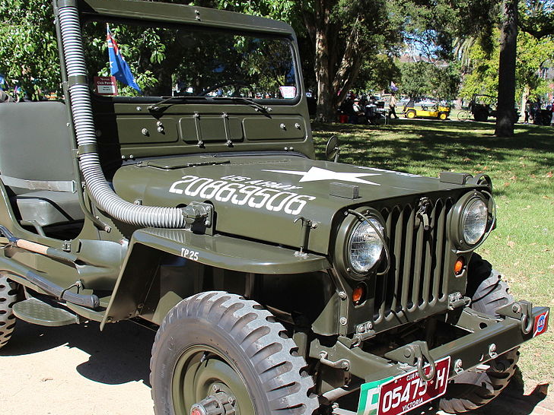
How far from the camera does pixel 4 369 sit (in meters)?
4.35

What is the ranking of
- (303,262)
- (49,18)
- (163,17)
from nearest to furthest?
(303,262) < (163,17) < (49,18)

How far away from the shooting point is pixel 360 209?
2.81 meters

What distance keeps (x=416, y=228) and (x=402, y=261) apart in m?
0.17

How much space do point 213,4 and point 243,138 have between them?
508 centimetres

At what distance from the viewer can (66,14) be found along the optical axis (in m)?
3.76

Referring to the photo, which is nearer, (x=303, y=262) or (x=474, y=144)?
(x=303, y=262)

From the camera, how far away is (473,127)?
26802 mm

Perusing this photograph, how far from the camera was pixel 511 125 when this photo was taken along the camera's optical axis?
20.6 m

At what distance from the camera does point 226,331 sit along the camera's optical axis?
2.72m

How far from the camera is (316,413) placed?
264 cm

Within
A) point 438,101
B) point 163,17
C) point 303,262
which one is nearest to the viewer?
point 303,262

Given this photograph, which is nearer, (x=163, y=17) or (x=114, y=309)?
(x=114, y=309)

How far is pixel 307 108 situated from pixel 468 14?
16658mm

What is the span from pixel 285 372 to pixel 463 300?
1202 millimetres

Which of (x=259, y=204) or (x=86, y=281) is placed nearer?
(x=259, y=204)

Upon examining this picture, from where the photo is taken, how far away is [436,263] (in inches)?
127

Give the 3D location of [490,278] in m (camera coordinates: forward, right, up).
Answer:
(3.52, 1.11, -0.37)

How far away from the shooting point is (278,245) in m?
2.89

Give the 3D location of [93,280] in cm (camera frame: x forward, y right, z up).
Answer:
(374, -104, -42)

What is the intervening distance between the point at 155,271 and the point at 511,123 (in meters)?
18.9

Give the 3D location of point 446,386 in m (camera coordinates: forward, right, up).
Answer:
(2.89, 0.73, -0.77)

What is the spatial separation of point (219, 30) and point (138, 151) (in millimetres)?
1043
